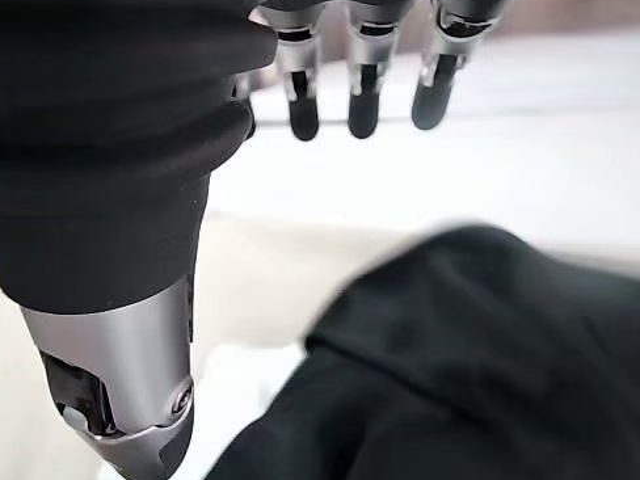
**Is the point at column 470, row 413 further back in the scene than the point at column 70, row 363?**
Yep.

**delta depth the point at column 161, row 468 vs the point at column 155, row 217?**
About 0.027 metres.

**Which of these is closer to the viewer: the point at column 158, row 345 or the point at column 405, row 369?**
The point at column 158, row 345.

